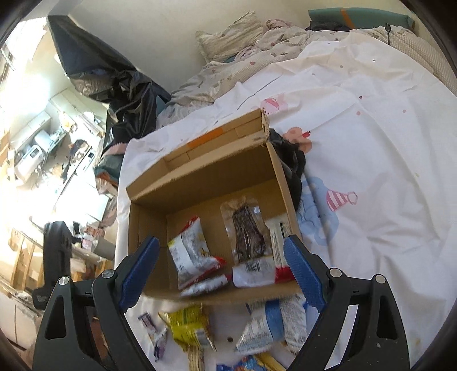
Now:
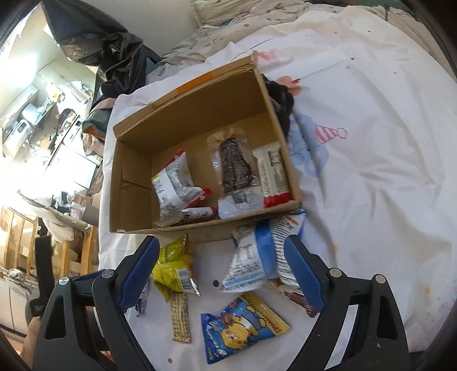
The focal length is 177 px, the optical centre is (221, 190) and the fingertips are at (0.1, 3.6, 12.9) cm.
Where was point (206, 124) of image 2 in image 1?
[220, 189]
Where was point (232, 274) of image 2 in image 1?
[244, 340]
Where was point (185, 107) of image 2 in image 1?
[198, 179]
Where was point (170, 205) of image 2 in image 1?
[187, 273]
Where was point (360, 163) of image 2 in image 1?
[368, 228]
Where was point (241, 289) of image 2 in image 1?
[252, 351]
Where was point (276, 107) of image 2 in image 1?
[287, 173]
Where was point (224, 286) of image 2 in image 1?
[237, 348]
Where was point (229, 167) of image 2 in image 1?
[243, 238]
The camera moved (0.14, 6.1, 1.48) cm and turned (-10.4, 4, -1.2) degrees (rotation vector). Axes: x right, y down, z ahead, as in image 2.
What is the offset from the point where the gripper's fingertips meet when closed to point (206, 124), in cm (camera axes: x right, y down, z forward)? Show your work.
Match in image 1: (220, 189)
Lens distortion: too large to triangulate
Estimated depth ≈ 30.2 cm
Right of the camera ≈ -2.6 cm
Down from the camera ≈ -11.8 cm
From the fingertips = (right, down, depth) − fingertips = (-2.6, -11.8, 30.2) − (0.1, 3.6, 12.9) = (-2.7, -15.4, 17.3) cm
Between the fingers? no
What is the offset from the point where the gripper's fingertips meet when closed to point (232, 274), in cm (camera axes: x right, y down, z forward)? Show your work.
Match in image 1: (244, 340)
Lens distortion: too large to triangulate
Estimated depth ≈ 17.0 cm
Right of the camera ≈ 1.1 cm
Down from the camera ≈ 8.9 cm
From the fingertips = (right, down, depth) − fingertips = (1.1, 8.9, 17.0) − (0.1, 3.6, 12.9) = (1.0, 5.3, 4.1) cm
Between the fingers? no
